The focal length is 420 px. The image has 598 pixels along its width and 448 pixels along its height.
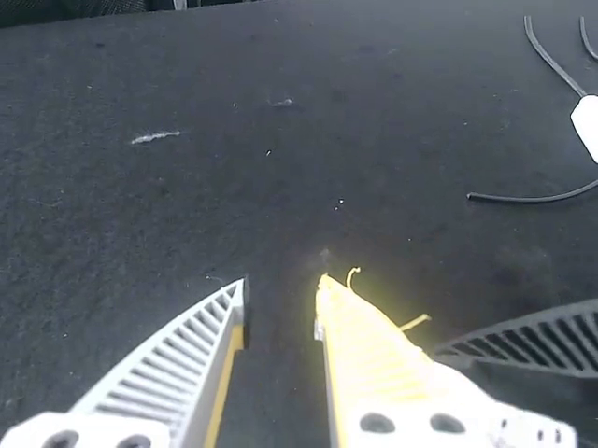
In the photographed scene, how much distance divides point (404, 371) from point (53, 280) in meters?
0.198

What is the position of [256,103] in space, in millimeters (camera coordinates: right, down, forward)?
(-23, -83, 308)

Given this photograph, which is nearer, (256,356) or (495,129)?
(256,356)

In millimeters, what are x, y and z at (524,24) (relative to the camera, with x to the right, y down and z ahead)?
(205, -168, 370)

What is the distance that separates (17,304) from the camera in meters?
0.211

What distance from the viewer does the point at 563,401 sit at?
0.091 metres

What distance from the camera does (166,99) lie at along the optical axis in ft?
1.009

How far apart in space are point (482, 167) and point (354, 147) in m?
0.083

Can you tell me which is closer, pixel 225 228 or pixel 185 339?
pixel 185 339

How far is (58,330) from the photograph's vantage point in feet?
0.669

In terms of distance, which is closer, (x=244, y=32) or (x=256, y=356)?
(x=256, y=356)

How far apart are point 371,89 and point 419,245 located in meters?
0.139

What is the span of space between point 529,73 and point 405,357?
328 millimetres

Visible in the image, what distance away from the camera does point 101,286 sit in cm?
21.8

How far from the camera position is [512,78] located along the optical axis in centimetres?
32.8

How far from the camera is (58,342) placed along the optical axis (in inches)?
7.91

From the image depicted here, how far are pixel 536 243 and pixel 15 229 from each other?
29.1 cm

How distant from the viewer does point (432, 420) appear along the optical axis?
7.3 cm

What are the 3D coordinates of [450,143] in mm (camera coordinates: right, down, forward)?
(109, -50, 287)

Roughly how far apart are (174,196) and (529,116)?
251 millimetres

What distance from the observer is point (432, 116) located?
0.993 feet

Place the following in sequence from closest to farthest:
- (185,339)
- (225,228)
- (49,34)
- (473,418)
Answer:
(473,418), (185,339), (225,228), (49,34)

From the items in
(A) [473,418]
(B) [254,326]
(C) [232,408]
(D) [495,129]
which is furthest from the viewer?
(D) [495,129]
